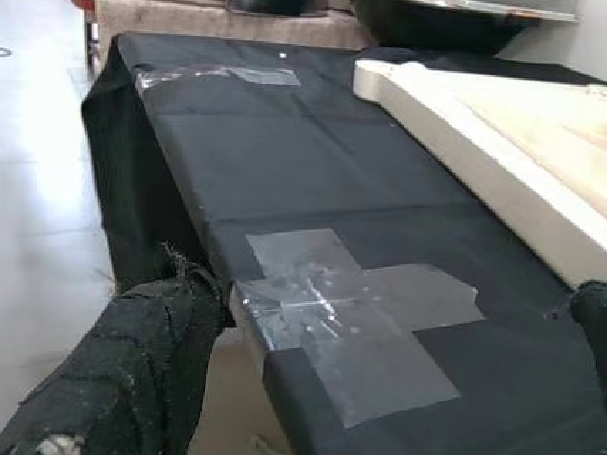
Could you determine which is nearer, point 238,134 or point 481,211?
point 481,211

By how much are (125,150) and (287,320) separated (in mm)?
652

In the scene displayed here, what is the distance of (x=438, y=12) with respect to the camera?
0.955 m

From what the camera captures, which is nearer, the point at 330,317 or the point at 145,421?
the point at 145,421

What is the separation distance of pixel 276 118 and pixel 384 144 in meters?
0.107

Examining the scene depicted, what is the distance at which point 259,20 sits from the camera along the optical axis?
1180 mm

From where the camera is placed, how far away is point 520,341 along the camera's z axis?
281 mm

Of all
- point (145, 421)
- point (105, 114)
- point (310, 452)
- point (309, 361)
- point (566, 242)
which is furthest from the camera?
point (105, 114)

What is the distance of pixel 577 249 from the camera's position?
0.337m

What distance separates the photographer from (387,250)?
352 mm

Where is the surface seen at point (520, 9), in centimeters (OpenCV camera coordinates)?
(37.1, -37.4, 95.2)

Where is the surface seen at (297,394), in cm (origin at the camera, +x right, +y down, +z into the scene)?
(-0.2, 6.9, 24.0)

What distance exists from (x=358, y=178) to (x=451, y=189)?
2.94 inches

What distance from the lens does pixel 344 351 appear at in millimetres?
264

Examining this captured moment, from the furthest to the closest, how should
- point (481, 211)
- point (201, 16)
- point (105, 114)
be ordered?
point (201, 16)
point (105, 114)
point (481, 211)

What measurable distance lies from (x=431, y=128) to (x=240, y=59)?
33.4 centimetres

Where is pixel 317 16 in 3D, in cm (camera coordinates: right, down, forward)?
(3.2, -46.2, 126.4)

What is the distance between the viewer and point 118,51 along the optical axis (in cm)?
77.9

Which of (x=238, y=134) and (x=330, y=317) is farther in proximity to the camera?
(x=238, y=134)

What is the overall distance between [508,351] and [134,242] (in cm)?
74.7

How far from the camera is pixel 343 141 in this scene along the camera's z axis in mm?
519

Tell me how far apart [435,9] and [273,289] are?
0.795 metres

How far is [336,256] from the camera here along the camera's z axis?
33.9 cm
